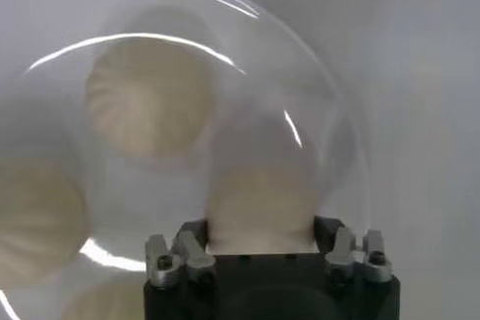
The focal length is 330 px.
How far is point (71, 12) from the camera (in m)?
0.215
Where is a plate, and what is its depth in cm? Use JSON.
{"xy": [17, 53], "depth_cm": 21.3}
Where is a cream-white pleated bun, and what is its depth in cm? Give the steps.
Pixel: (12, 225)
Edge pixels: (11, 160), (11, 286)
Size in pixels = 286 - 160 = 126 px
Physical size ≈ 8.0 cm
Depth = focal length × physical size / size in pixels = 330 × 8.0 / 126 = 21.0 cm
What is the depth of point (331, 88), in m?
0.237
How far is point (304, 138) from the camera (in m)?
0.243
